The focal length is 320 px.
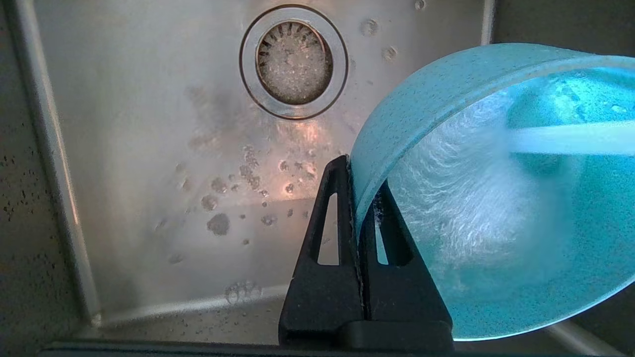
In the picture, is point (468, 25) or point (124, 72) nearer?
point (124, 72)

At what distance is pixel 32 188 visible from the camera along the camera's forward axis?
26.9cm

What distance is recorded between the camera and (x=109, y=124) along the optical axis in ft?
1.005

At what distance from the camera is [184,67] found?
31.4cm

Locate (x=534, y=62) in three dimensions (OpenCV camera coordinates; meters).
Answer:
(0.053, -0.029, 0.078)

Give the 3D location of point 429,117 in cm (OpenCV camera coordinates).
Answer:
(2.9, -1.6, 8.2)

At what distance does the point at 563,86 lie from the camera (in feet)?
0.396

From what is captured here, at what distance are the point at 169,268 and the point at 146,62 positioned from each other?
215mm

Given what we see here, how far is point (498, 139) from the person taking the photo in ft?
0.474

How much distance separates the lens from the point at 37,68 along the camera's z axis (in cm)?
27.6

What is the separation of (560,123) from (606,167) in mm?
25

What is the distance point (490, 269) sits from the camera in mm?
145

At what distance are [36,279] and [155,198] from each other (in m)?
0.115

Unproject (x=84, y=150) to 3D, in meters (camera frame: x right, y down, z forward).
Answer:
(-0.221, -0.029, 0.305)

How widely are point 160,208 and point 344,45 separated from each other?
265 millimetres

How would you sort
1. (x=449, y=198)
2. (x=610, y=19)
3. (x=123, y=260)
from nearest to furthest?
1. (x=449, y=198)
2. (x=610, y=19)
3. (x=123, y=260)

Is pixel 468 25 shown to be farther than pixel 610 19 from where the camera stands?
Yes

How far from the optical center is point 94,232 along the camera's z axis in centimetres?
32.4

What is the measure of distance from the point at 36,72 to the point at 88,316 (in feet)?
0.795

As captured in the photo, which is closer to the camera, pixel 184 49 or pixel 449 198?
pixel 449 198

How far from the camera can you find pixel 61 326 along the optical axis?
297 mm

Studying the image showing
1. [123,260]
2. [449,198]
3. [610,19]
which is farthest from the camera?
[123,260]

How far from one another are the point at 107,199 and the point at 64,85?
112 mm
